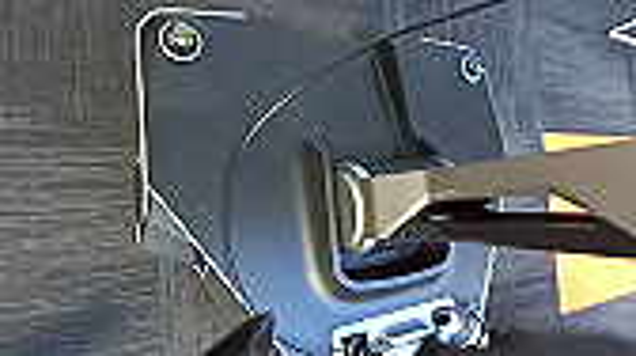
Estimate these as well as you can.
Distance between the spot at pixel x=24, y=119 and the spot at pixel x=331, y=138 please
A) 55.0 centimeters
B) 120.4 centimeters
A
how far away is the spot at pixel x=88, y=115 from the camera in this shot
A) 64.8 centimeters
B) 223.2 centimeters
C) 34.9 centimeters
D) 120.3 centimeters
A
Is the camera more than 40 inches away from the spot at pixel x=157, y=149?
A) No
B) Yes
A
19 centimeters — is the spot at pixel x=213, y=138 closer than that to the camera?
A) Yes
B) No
B
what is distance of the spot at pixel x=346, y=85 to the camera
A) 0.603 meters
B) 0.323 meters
A
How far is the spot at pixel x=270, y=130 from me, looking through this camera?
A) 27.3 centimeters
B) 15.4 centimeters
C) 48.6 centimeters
C
